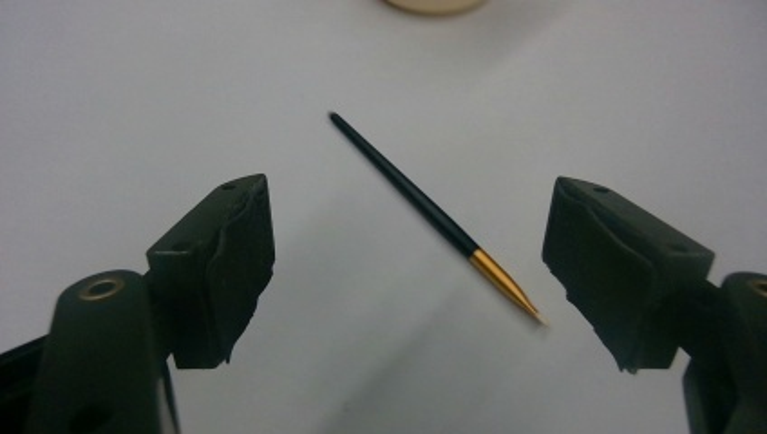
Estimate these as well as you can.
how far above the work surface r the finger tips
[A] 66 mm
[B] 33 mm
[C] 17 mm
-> [A] 66 mm
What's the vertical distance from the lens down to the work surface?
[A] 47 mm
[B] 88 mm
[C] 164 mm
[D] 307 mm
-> [C] 164 mm
